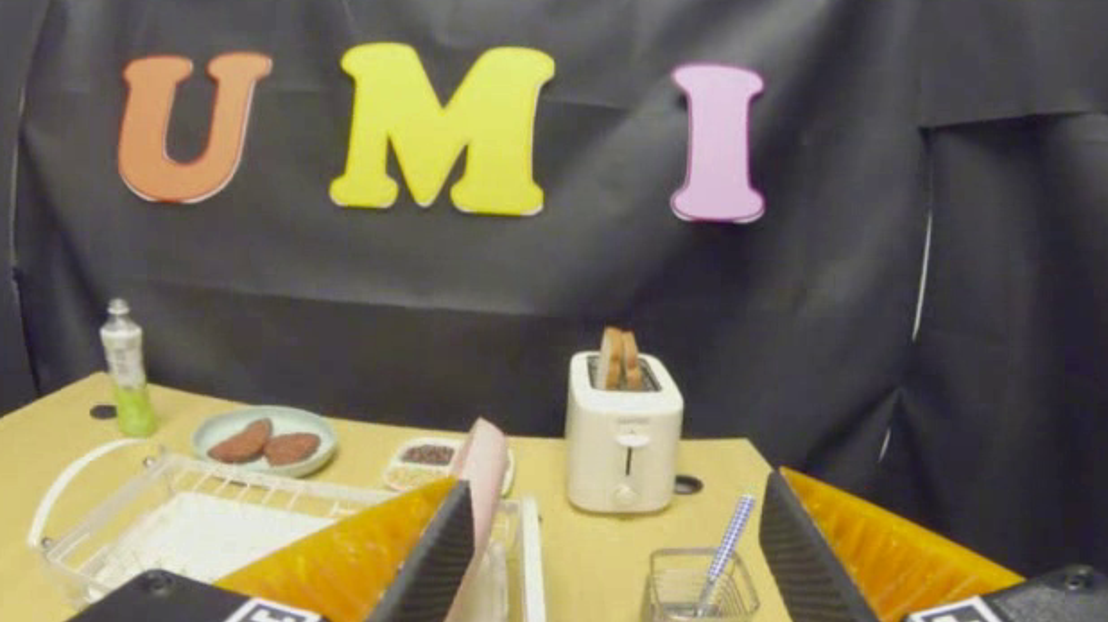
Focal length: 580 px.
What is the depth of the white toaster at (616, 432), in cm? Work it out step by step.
Physical size: about 12.2 cm
Edges: (567, 431), (678, 435)
Size in the image = sqrt((678 - 567)^2 + (435 - 431)^2) = 111 px
Distance from the camera = focal length * physical size / size in the image = 580 * 12.2 / 111 = 63.7 cm
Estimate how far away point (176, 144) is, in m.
0.765
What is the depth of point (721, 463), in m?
0.762
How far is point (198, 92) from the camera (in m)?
0.765
